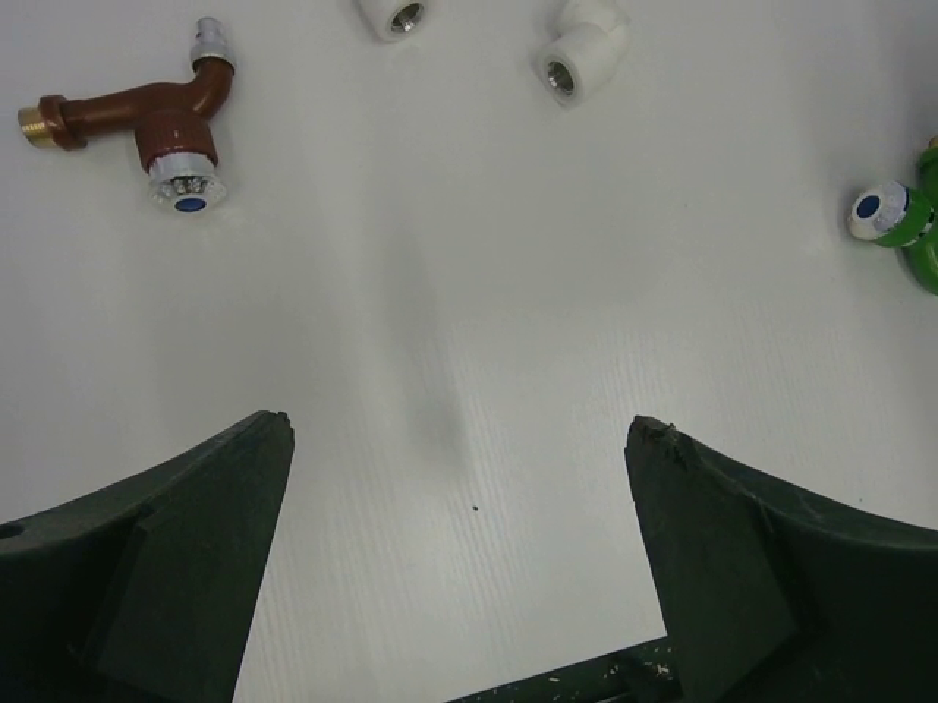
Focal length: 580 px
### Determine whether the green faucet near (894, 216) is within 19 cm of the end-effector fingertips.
no

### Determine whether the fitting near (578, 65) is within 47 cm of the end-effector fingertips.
yes

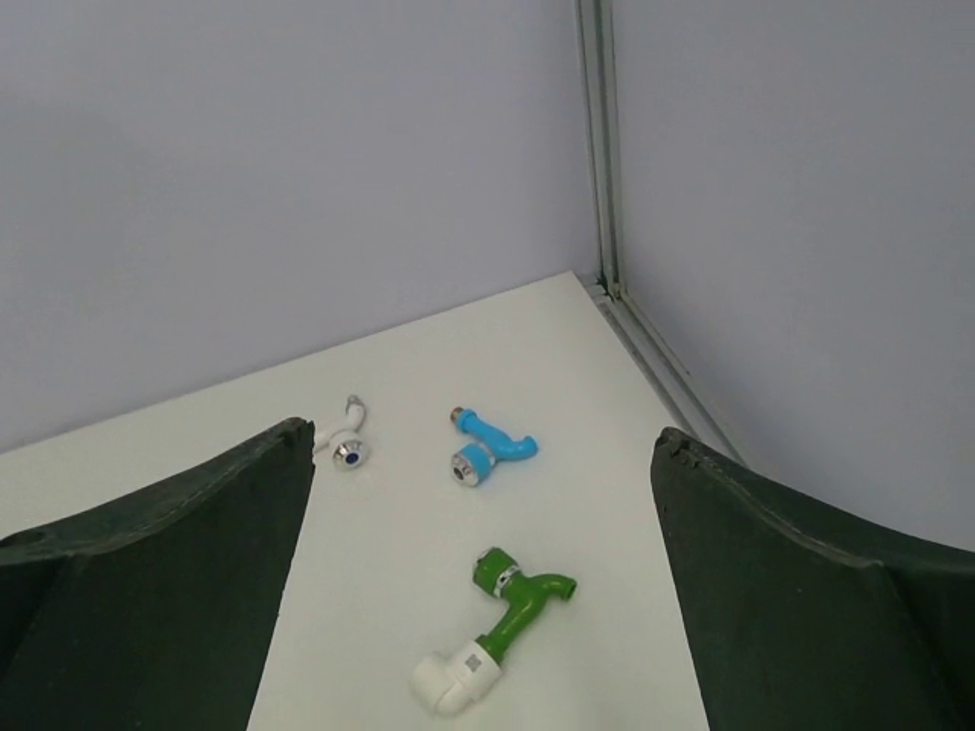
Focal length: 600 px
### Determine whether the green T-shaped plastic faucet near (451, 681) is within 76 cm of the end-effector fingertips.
yes

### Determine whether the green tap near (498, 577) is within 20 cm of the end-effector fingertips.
no

